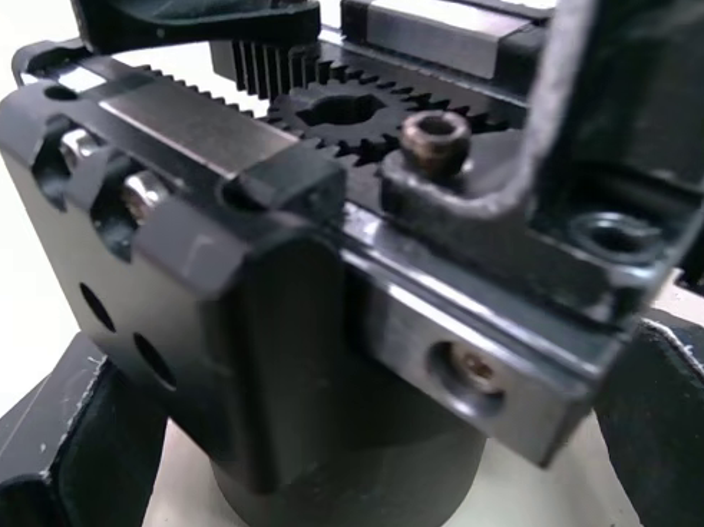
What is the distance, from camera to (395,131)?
62 millimetres

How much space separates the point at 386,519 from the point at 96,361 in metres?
0.046

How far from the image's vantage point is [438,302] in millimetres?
50

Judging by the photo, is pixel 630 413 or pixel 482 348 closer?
pixel 482 348

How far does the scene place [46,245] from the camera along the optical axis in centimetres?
6.2

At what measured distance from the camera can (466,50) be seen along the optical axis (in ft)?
0.225

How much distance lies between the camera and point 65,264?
0.061 m

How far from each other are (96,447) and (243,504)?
1.24 inches

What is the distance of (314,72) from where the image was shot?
76 mm

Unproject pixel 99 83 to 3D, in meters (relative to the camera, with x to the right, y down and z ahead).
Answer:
(-0.030, -0.021, 0.066)

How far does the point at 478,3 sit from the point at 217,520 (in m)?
0.085

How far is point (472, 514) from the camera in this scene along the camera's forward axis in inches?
3.55

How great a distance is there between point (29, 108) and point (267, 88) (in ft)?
0.109

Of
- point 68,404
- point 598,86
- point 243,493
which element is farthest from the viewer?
point 243,493

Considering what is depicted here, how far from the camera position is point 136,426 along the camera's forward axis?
0.244 feet

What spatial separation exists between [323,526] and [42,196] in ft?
0.191

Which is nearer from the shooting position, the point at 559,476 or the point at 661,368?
the point at 661,368

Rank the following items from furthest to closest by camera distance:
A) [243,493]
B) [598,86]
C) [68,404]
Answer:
[243,493], [68,404], [598,86]

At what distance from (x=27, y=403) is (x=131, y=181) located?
3.2 cm

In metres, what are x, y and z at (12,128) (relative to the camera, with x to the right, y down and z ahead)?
(-0.037, -0.015, 0.059)

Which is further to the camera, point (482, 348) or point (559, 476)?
point (559, 476)

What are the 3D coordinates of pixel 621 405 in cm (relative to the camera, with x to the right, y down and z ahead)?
(3.9, 2.1, 8.3)

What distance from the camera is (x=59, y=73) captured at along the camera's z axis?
2.66 inches
